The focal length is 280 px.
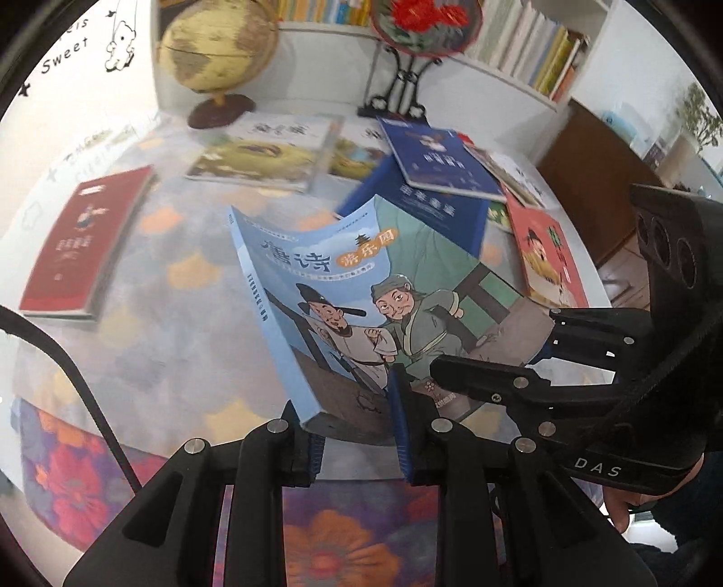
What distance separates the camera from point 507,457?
0.207 ft

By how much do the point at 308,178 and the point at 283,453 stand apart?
0.31m

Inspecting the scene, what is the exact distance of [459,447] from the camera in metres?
0.07

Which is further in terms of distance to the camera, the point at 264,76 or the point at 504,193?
the point at 264,76

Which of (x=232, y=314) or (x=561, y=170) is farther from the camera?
(x=561, y=170)

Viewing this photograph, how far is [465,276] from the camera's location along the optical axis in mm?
161

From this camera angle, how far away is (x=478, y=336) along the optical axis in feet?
0.48

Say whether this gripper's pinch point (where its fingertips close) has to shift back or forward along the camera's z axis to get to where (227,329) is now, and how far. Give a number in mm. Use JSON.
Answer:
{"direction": "forward", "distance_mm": 75}

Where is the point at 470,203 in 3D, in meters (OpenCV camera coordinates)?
(0.150, -0.131, 0.335)

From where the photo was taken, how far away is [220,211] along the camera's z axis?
0.26 meters

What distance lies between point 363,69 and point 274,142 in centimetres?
29.2

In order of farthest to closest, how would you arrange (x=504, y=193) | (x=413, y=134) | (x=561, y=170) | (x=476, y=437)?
(x=561, y=170), (x=413, y=134), (x=504, y=193), (x=476, y=437)

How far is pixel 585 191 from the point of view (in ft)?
1.48

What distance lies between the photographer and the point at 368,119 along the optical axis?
0.45 m

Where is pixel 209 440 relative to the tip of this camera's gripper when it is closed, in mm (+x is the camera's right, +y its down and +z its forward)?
(-108, 66, 31)

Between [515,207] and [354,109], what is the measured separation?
0.38m

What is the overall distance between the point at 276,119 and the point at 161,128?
0.24 metres

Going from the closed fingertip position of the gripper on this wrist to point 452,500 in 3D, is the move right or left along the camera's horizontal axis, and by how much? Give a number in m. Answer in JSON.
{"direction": "right", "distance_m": 0.021}

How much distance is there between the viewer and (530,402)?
3.52 inches

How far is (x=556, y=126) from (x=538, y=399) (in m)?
0.79

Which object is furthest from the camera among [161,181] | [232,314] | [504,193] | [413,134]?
[413,134]

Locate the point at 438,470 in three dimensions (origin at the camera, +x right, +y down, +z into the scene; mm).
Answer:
(22, 47, 64)

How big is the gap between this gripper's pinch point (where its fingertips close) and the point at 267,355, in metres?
0.10

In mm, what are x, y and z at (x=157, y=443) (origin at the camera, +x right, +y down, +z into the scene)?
(-151, 107, 148)

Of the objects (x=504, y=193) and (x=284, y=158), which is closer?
(x=284, y=158)

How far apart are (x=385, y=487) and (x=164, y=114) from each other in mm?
740

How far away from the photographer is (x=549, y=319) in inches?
5.02
